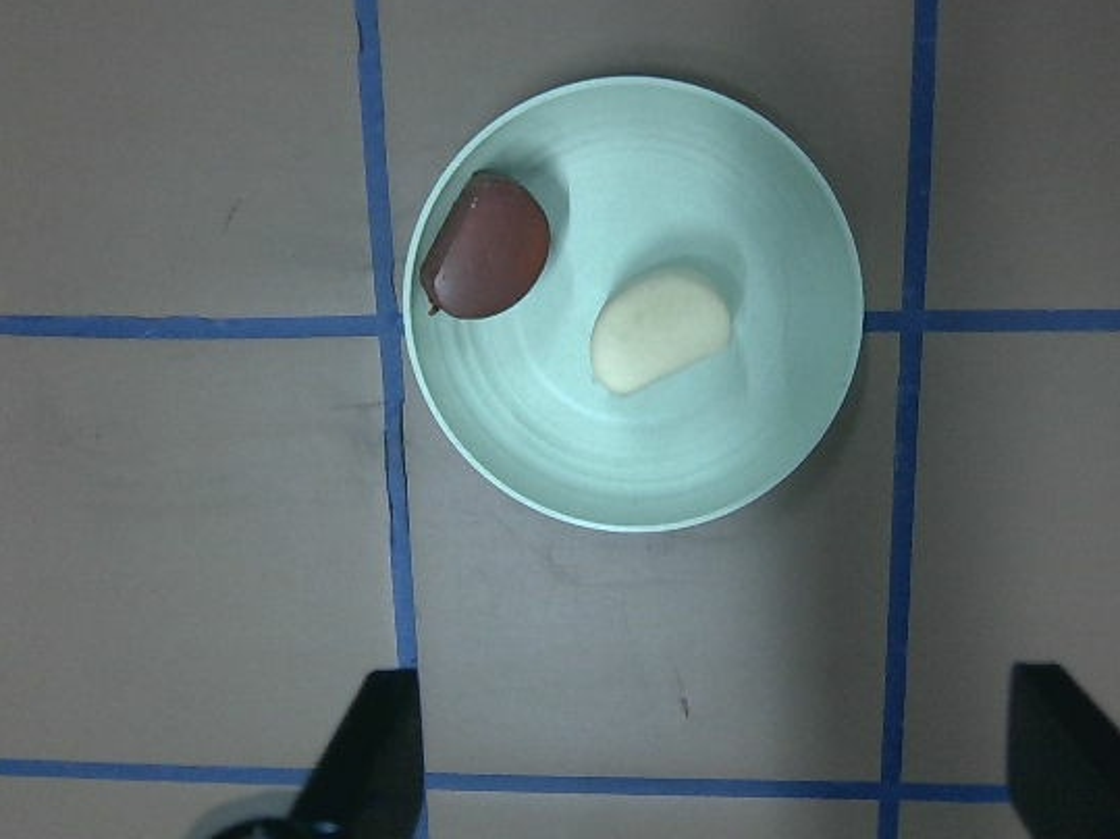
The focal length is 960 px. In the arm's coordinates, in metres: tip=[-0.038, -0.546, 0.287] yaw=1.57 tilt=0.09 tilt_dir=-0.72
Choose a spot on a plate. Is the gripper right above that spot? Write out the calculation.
Plate: pixel (653, 173)
Where the gripper would land: (698, 359)
Offset right in the image ≈ -0.020 m
Offset up in the image ≈ 0.085 m
Image right, in the arm's axes = (cos(yaw), sin(yaw)) = (cos(1.57), sin(1.57)) = (0.001, 1.000)
Image up, in the arm's axes = (-sin(yaw), cos(yaw)) = (-1.000, 0.001)
Move = offset right · image right + offset up · image up = -0.020 · (0.001, 1.000) + 0.085 · (-1.000, 0.001) = (-0.085, -0.020) m
Goal = tip + move = (-0.038, -0.546) + (-0.085, -0.020) = (-0.123, -0.566) m
Distance to move = √((-0.085)² + (-0.020)²) = 0.087 m
Lined up (within 0.02 m)? 0.087 ≥ 0.02, so no
